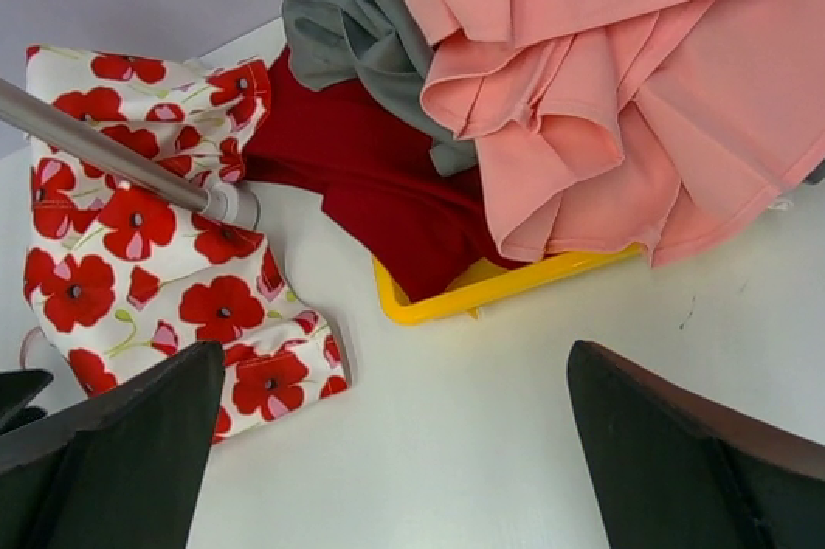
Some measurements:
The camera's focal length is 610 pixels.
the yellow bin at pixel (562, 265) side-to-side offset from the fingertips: right: 4 inches
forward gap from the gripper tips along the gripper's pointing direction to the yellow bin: 6 inches
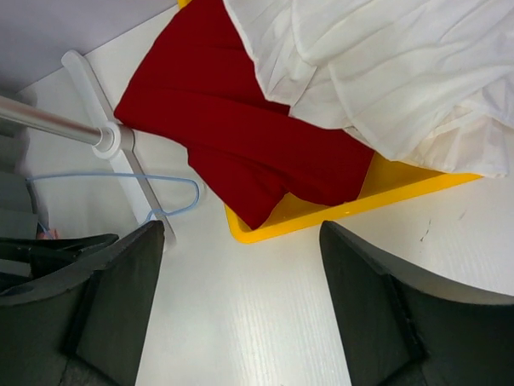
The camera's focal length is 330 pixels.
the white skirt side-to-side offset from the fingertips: right: 5 inches
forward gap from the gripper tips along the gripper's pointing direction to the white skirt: 6 inches
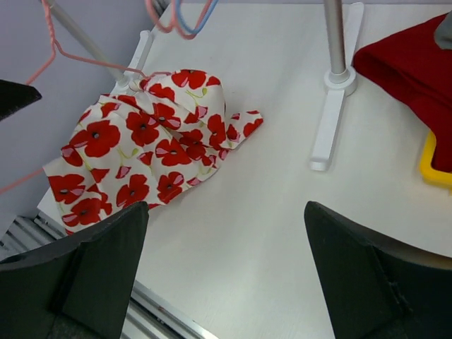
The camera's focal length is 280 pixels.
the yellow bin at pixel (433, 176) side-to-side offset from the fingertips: right: 10 inches
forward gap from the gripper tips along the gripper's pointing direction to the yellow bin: 5 inches
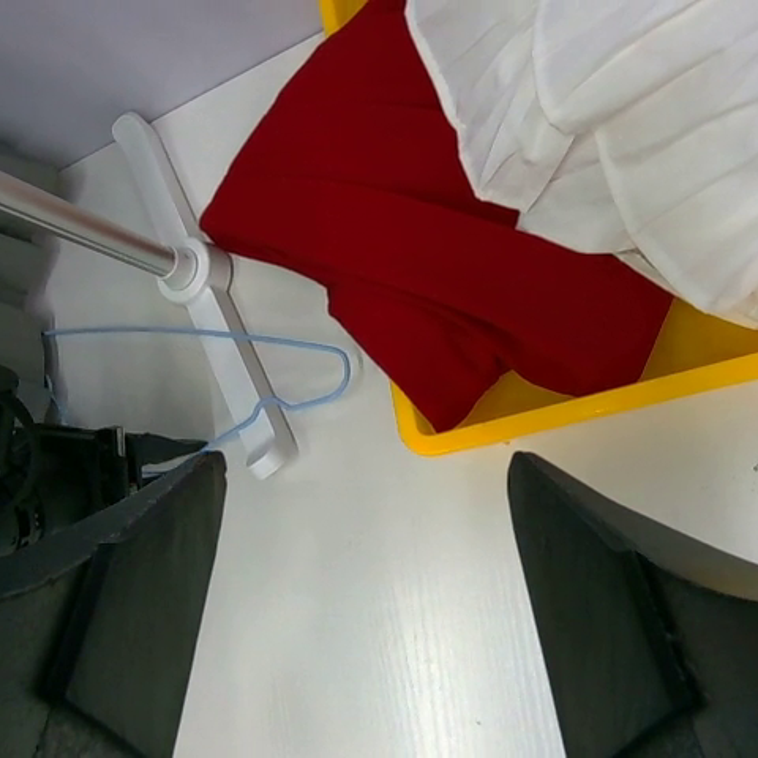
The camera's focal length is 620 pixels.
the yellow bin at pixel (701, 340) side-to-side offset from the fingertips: right: 7 inches
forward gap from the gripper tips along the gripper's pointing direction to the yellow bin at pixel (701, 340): 6 inches
